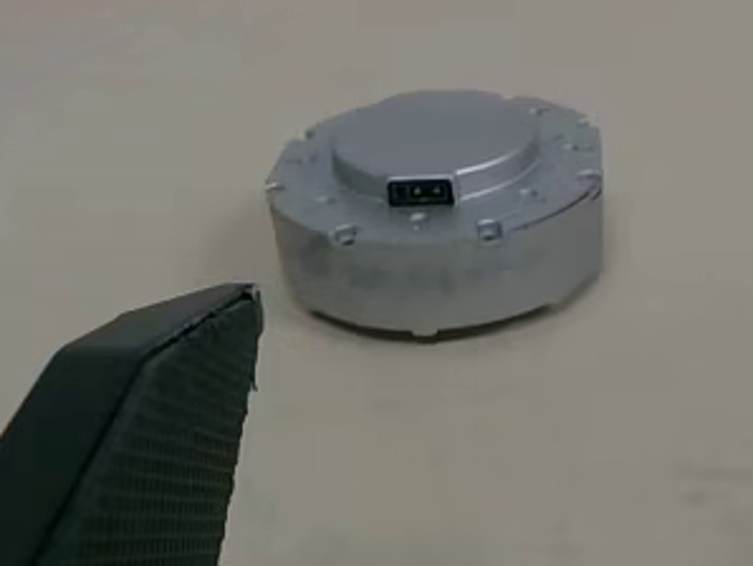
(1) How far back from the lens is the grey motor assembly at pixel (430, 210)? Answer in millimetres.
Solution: approximately 233 mm
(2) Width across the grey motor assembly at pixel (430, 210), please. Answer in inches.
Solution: approximately 3.1 in
